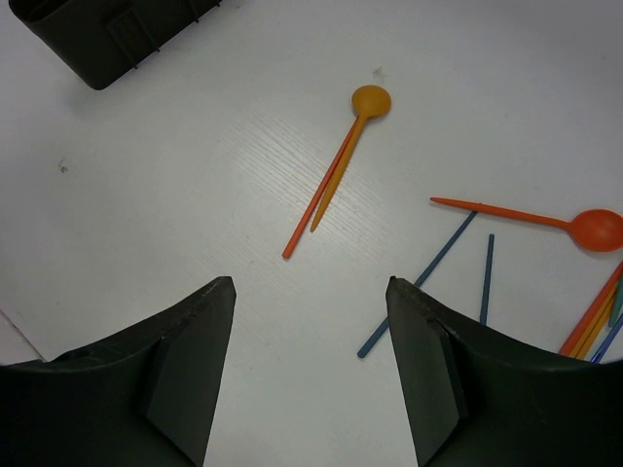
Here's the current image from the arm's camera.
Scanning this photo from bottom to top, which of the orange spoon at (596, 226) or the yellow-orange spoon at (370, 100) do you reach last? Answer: the yellow-orange spoon
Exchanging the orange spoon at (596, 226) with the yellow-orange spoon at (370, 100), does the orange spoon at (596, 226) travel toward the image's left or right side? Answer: left
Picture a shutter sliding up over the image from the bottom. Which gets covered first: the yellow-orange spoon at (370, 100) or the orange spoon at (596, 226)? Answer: the orange spoon
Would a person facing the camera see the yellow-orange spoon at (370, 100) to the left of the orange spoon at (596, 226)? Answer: no
